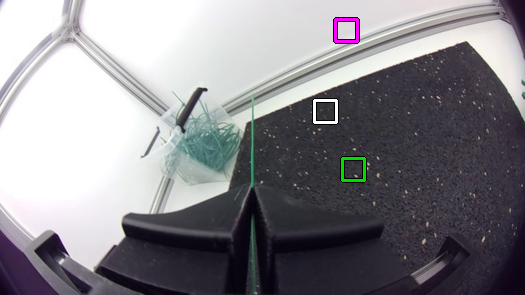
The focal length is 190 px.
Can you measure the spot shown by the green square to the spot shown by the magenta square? 33.4 cm.
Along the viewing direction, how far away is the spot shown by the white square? 33.1 cm.
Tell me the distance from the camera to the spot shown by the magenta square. 35.3 cm.
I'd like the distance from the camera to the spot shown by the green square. 23.2 cm.
